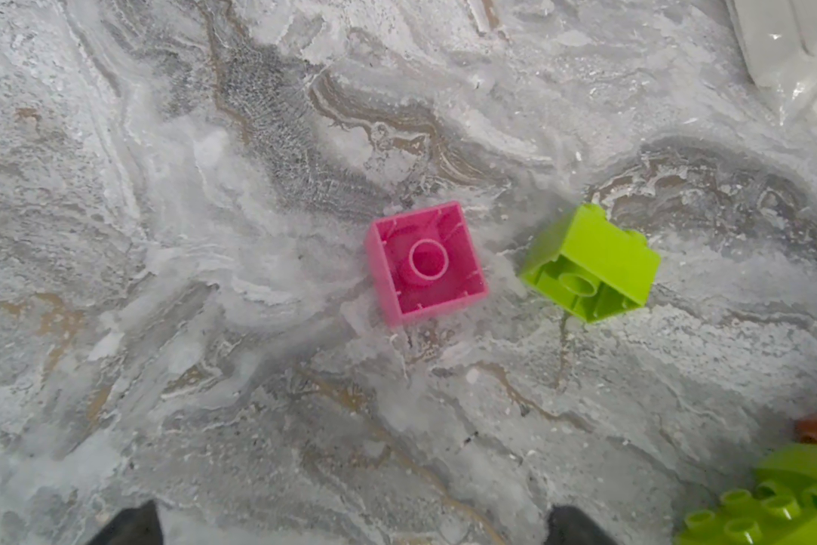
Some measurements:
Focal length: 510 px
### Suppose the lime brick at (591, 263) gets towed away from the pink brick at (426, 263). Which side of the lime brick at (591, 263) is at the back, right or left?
left

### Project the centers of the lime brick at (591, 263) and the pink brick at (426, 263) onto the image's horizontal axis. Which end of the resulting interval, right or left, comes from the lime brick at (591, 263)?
right

